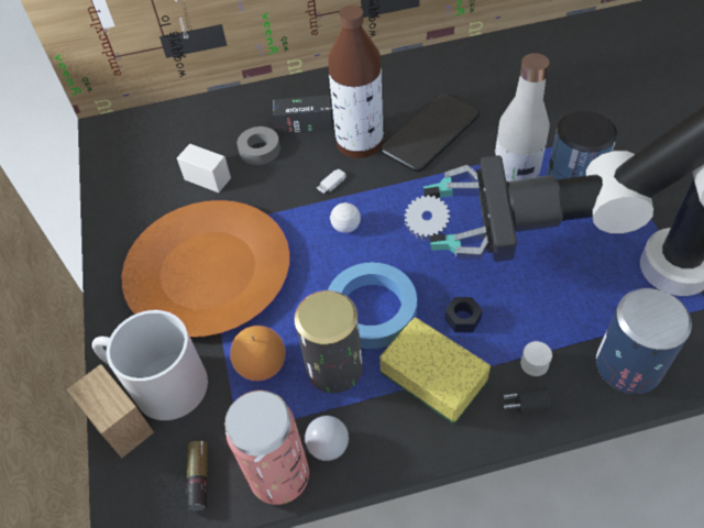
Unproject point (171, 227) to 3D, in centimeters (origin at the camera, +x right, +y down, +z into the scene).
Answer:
(-24.7, -5.0, 97.8)

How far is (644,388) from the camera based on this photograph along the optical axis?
79.3 centimetres

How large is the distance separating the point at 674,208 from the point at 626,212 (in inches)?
7.78

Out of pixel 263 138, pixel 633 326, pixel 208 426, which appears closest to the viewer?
pixel 633 326

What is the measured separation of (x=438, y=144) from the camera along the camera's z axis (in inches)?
41.26

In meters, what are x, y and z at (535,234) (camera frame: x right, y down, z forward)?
(0.242, -0.039, 0.948)

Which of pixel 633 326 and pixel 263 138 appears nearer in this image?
pixel 633 326

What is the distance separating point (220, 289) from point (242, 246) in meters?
0.072

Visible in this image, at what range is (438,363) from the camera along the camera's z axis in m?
0.800

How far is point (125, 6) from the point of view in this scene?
105.9 cm

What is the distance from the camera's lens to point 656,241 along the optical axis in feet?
2.909

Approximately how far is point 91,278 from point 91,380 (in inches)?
8.19

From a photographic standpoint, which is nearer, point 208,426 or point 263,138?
point 208,426

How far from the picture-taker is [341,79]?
942 mm

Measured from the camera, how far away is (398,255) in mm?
941

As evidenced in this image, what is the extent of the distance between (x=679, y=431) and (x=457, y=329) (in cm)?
81.3

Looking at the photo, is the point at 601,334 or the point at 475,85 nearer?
the point at 601,334

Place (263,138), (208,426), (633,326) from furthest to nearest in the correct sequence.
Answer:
1. (263,138)
2. (208,426)
3. (633,326)

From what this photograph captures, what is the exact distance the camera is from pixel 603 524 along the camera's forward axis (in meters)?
1.331

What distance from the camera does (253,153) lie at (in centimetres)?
104.5

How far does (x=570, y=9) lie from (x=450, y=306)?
69.6 centimetres

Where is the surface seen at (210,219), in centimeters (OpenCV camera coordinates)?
(-19.4, -6.1, 98.5)

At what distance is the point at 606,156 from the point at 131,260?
23.97 inches
